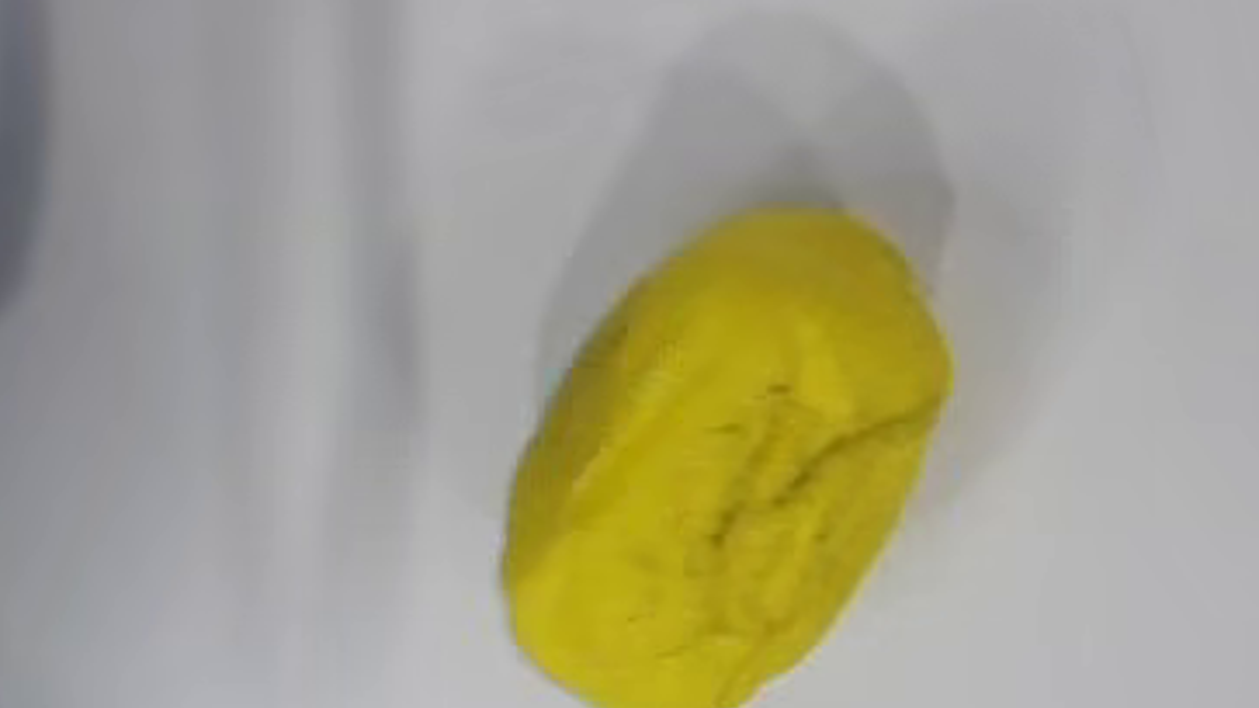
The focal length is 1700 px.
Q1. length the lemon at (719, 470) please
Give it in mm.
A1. 75 millimeters

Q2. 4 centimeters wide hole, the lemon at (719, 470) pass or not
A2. no

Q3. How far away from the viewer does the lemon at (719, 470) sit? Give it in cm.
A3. 21.7 centimeters

